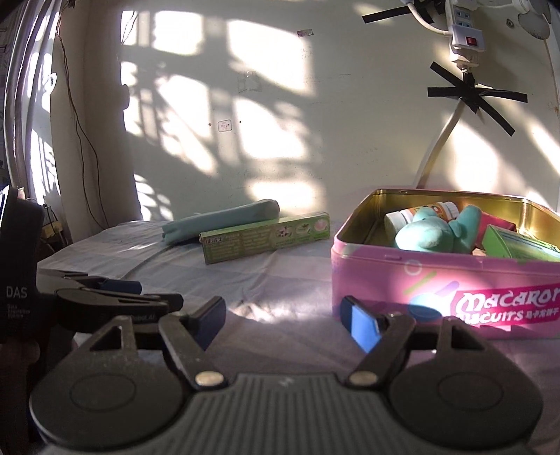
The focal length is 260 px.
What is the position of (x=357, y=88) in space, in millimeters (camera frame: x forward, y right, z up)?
(408, 129, 281)

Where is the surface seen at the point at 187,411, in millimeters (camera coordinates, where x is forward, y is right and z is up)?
(44, -21, -37)

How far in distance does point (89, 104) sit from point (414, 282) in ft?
3.311

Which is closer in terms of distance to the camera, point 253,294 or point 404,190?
point 253,294

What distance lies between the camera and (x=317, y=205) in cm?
52.0

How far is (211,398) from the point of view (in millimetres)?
49

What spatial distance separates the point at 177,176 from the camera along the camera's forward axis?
600 mm

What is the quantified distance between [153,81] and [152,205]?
13.77 inches

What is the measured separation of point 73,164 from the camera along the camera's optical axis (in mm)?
622

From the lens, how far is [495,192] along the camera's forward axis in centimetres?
38.8

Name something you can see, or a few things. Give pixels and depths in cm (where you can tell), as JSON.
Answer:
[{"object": "pink tin", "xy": [445, 280], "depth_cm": 15.6}, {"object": "green carton", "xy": [515, 245]}, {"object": "bottle", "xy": [402, 218], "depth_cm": 31.3}, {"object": "teal plush", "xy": [437, 230], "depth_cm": 22.9}]

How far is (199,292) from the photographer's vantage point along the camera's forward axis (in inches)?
11.16

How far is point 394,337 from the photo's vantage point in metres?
0.076

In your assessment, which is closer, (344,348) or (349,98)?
(344,348)

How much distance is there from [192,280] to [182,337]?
9.89 inches

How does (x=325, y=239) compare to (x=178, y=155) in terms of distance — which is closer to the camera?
(x=325, y=239)

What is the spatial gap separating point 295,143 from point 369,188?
0.168m

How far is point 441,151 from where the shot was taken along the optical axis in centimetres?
40.2
